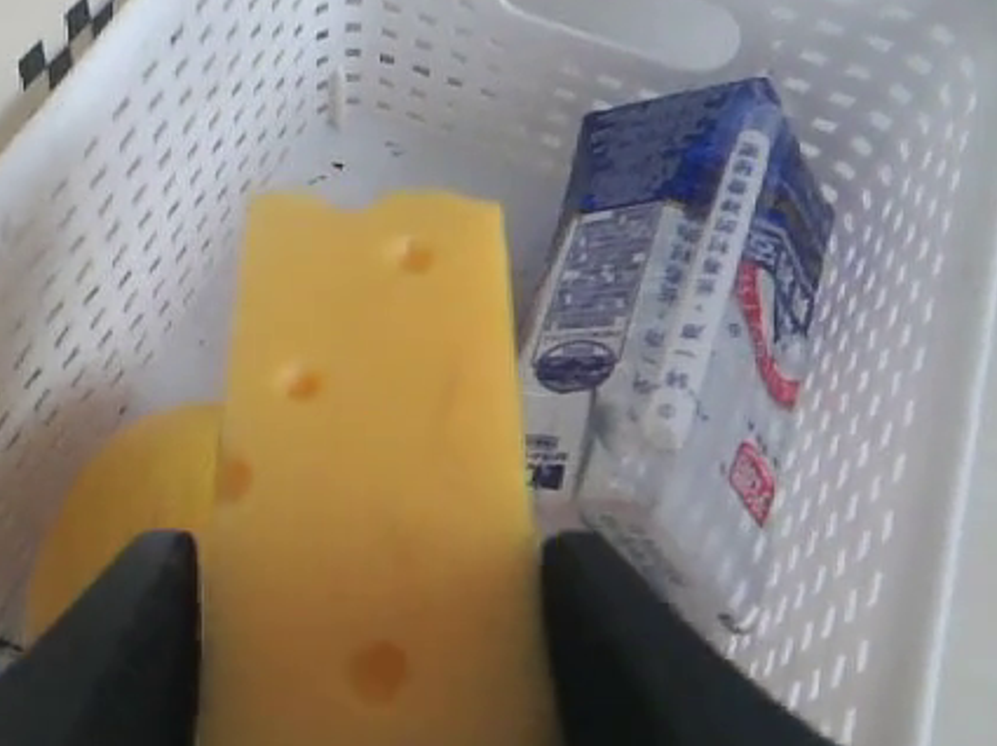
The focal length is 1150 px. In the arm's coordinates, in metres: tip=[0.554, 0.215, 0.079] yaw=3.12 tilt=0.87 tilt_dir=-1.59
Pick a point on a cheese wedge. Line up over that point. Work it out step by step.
Cheese wedge: at (369, 529)
Where the gripper would land: (378, 618)
Error right in the image ≈ -0.001 m
Error up in the image ≈ 0.005 m
Image right, in the arm's axes = (cos(yaw), sin(yaw)) = (cos(3.12), sin(3.12)) = (-1.000, 0.022)
Image up, in the arm's axes = (-sin(yaw), cos(yaw)) = (-0.022, -1.000)
Move = error right · image right + error up · image up = -0.001 · (-1.000, 0.022) + 0.005 · (-0.022, -1.000) = (0.001, -0.005) m
Target = tip + move = (0.554, 0.215) + (0.001, -0.005) = (0.555, 0.210) m
Distance to move = √(0.001² + (-0.005)²) = 0.005 m
Lined up to begin with (within 0.02 m)? 0.005 < 0.02, so yes
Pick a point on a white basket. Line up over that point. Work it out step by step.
White basket: at (207, 132)
Where the gripper would land: (378, 618)
Error right in the image ≈ -0.033 m
Error up in the image ≈ 0.118 m
Image right, in the arm's axes = (cos(yaw), sin(yaw)) = (cos(3.12), sin(3.12)) = (-1.000, 0.022)
Image up, in the arm's axes = (-sin(yaw), cos(yaw)) = (-0.022, -1.000)
Move = error right · image right + error up · image up = -0.033 · (-1.000, 0.022) + 0.118 · (-0.022, -1.000) = (0.030, -0.119) m
Target = tip + move = (0.554, 0.215) + (0.030, -0.119) = (0.584, 0.096) m
Distance to move = √(0.030² + (-0.119)²) = 0.123 m
Lined up to begin with (within 0.02 m)? 0.123 ≥ 0.02, so no
